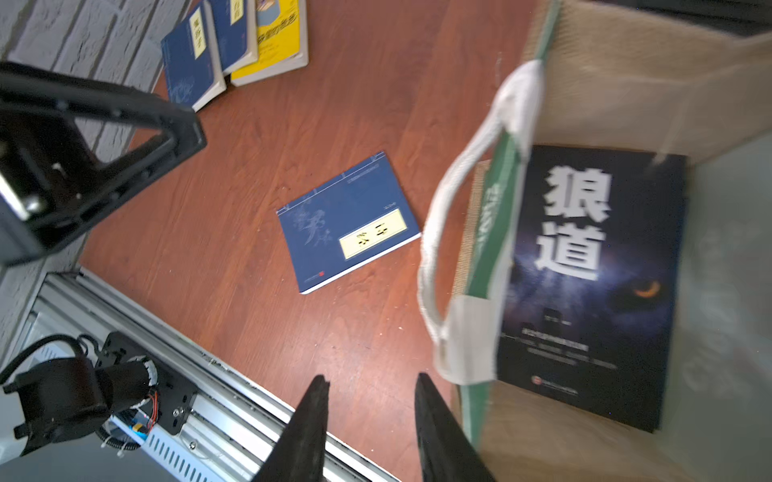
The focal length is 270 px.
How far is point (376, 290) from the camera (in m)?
0.373
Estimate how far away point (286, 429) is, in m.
0.070
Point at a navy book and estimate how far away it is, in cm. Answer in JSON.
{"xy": [591, 292], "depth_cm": 23.1}
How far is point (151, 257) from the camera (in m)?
0.470
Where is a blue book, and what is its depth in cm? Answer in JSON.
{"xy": [352, 219], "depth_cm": 39.1}
